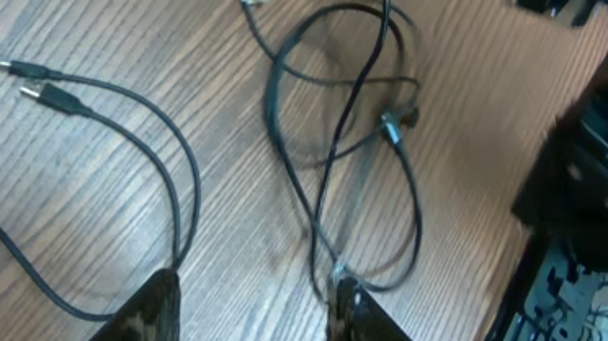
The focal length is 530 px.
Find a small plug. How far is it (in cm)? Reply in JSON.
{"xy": [51, 95], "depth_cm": 36.6}
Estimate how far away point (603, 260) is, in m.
0.445
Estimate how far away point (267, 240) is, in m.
0.414
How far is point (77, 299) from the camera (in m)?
0.358
